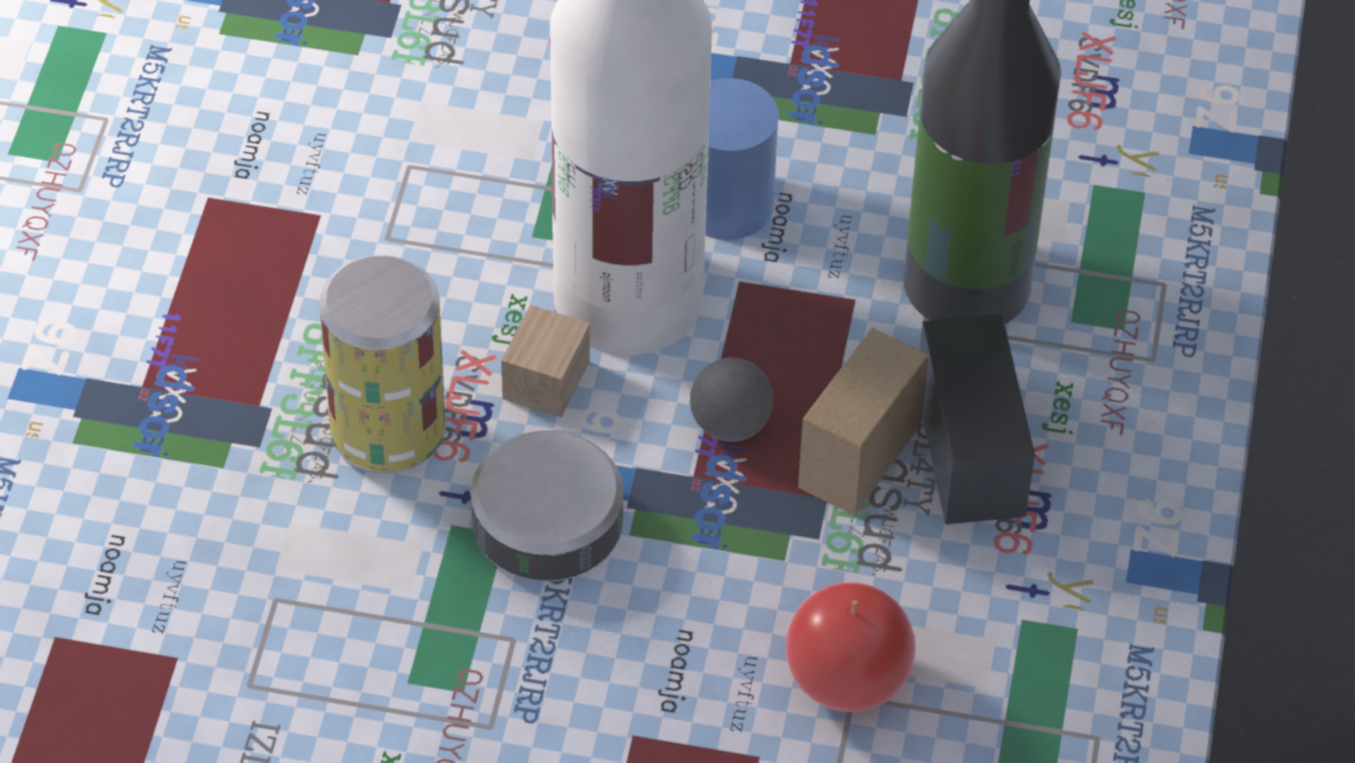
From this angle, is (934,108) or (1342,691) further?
(1342,691)

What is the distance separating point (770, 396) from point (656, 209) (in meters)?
0.130

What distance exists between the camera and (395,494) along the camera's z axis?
2218 millimetres

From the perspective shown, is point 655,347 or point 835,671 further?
point 655,347

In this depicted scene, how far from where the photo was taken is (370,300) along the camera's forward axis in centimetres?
214.8

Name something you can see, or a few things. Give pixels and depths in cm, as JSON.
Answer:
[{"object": "box", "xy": [976, 420], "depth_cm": 218.1}, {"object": "block", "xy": [545, 360], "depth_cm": 223.3}]

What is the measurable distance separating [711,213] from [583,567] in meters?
0.259

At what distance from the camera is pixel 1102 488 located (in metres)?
2.229

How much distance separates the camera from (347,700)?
2.133m

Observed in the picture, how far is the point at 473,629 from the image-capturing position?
7.095 feet

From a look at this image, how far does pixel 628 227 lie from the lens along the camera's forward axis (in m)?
2.191

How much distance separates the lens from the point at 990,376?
7.220ft

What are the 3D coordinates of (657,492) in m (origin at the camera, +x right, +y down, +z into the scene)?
(-0.011, 0.063, 2.222)

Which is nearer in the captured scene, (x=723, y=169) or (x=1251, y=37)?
(x=723, y=169)

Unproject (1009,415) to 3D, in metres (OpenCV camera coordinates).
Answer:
(0.185, 0.019, 2.184)

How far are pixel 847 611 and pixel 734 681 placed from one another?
0.287 ft

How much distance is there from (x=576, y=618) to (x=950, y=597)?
0.685ft

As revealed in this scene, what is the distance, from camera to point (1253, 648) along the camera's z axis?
3.259 m
